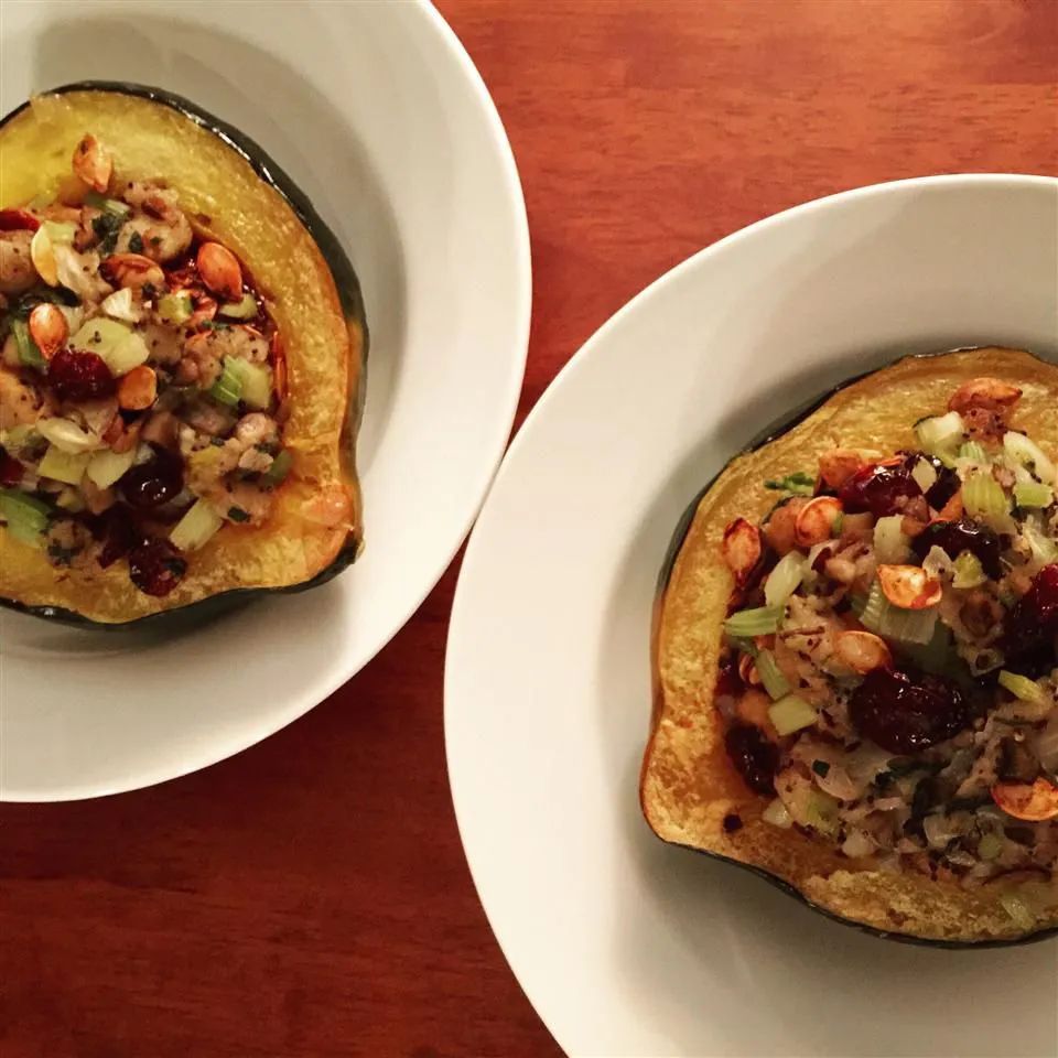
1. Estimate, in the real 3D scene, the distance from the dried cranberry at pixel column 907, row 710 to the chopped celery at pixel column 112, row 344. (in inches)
5.8
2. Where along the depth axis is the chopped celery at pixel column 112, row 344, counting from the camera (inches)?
11.2
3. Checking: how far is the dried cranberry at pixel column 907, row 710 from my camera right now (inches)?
10.6
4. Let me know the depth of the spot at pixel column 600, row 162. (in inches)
12.7
